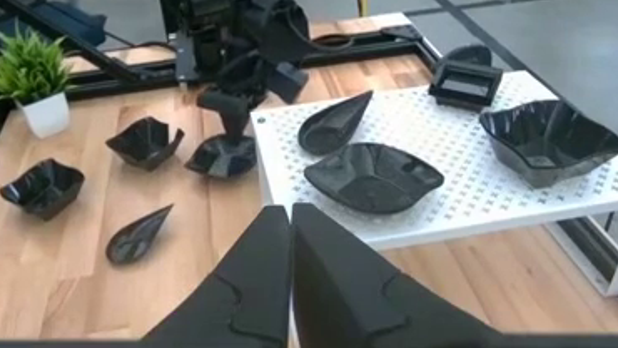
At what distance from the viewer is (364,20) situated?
1.081m

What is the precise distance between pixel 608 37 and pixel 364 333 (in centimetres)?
315.6

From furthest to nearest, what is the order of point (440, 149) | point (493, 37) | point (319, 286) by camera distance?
point (493, 37) > point (440, 149) > point (319, 286)

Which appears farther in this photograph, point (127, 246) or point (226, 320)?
point (127, 246)

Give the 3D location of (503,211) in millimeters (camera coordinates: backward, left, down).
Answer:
(-465, -155, 29)

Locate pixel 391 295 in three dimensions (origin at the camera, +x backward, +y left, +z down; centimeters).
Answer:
(-7.2, -1.0, 1.5)

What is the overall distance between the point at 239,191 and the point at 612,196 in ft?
1.300

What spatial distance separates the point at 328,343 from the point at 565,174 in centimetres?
44.3

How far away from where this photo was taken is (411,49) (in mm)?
972

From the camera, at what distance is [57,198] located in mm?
644

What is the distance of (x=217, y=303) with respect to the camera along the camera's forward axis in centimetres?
6.6

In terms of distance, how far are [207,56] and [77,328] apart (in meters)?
0.512

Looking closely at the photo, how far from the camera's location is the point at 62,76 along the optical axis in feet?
2.506

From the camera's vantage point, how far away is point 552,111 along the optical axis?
509 mm

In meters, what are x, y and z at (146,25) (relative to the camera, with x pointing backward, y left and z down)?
(-2.960, 0.930, -0.842)

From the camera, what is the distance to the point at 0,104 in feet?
2.703

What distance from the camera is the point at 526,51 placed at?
271.0cm

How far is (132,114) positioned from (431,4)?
2.699m

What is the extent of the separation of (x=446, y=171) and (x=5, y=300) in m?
0.472

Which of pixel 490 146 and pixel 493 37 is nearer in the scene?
pixel 490 146

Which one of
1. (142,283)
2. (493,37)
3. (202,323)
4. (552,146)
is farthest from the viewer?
(493,37)

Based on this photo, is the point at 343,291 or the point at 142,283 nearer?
the point at 343,291

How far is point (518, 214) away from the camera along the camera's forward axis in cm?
46.3
